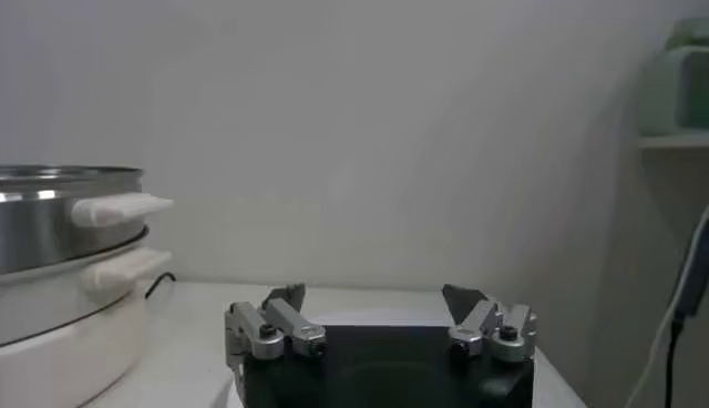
nearest to cam (the spot at 1,241|the spot at 254,33) ... The spot at 1,241.
est. distance the spot at 607,369 to the spot at 27,21 ... 1.089 m.
distance camera to the spot at 27,21 ... 0.557 m.
